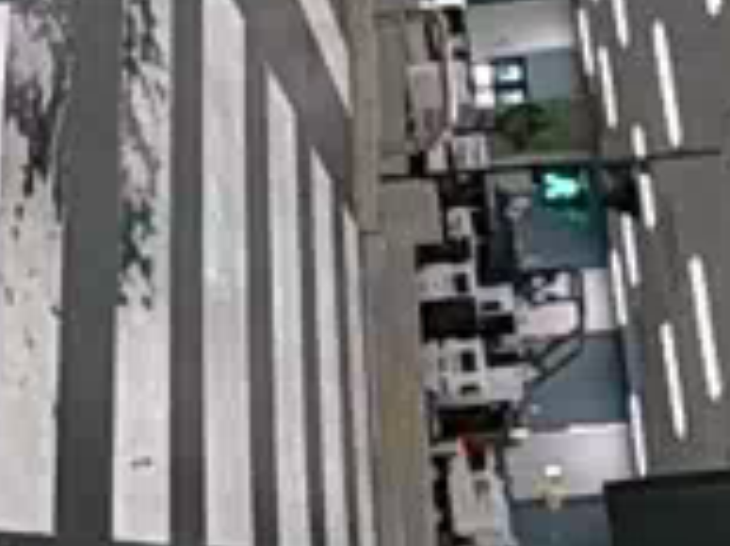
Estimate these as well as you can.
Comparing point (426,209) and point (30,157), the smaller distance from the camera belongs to point (30,157).
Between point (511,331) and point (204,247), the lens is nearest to point (204,247).
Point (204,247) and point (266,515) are 1.14 m apart.
